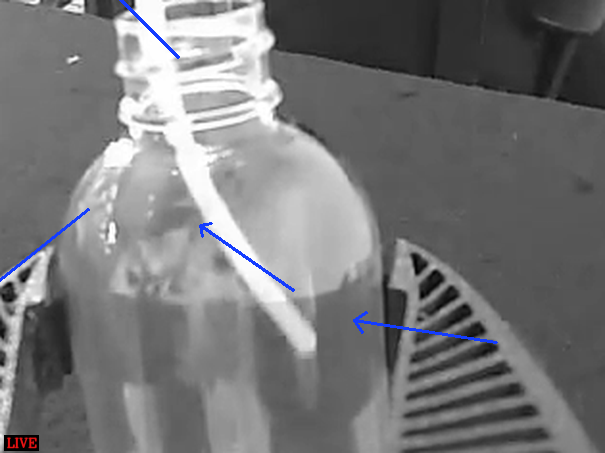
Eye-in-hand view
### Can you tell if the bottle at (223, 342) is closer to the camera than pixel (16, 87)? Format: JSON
{"answer": true}

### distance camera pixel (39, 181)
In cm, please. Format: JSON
{"answer_cm": 41.8}

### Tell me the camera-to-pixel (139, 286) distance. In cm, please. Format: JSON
{"answer_cm": 11.4}

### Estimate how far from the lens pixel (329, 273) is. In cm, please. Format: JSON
{"answer_cm": 11.7}

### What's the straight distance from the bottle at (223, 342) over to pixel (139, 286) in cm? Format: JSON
{"answer_cm": 1.3}

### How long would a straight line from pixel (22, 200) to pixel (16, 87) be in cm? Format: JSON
{"answer_cm": 12.2}

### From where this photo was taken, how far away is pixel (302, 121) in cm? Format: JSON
{"answer_cm": 46.1}

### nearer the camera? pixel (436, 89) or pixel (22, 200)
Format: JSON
{"answer": "pixel (22, 200)"}

